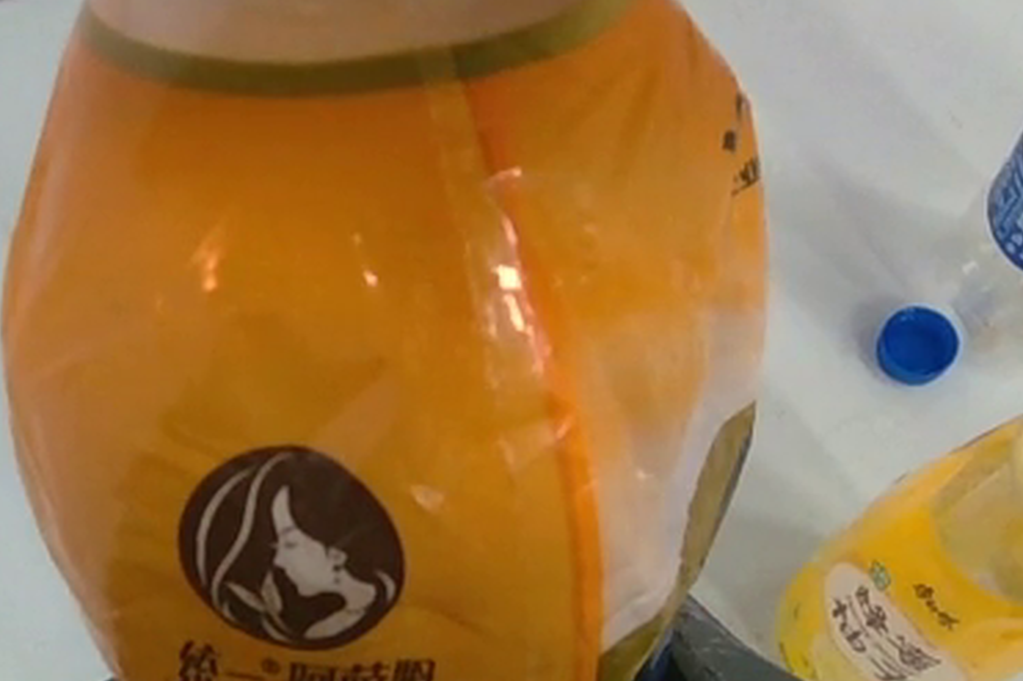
(1) Teleop here, how wide is the blue cap at (916,343) so I can set the jaws (cm)?
Solution: 3.2 centimetres
(2) what depth is the blue cap at (916,343) at
[cm]
Solution: 44.3 centimetres
(3) what depth is the bottle at (384,321) at
[cm]
Solution: 7.0 centimetres
